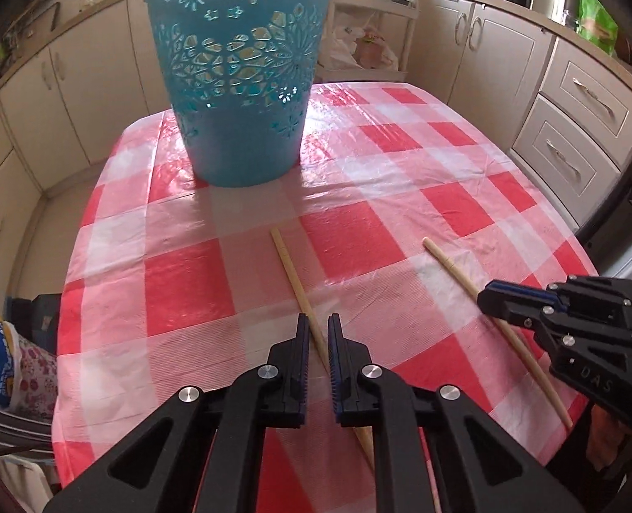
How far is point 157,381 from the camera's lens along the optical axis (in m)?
0.101

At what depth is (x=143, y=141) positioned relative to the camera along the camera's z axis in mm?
225

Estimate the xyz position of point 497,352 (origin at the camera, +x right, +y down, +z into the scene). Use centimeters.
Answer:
(11.3, 6.0, 12.2)

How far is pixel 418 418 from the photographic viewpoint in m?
0.065

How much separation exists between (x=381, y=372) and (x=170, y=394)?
102mm

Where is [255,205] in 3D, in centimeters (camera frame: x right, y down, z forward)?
(-4.3, -3.7, 17.7)

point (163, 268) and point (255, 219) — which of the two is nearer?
point (163, 268)

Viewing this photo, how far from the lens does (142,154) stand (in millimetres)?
209

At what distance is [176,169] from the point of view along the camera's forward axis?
0.643 ft

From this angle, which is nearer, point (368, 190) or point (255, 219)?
point (255, 219)

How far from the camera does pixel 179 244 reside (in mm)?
152

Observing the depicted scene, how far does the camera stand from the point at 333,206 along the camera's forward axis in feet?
0.596

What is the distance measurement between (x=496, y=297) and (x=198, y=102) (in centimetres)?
21.3

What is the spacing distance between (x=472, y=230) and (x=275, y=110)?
0.567 ft

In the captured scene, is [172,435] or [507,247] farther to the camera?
[507,247]

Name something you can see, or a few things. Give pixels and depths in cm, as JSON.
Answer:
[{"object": "red-and-white checked tablecloth", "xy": [183, 278], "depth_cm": 13.8}, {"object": "teal cut-out basket", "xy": [237, 88], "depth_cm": 11.7}]

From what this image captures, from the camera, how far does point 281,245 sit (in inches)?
6.24

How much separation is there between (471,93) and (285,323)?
38.03 inches
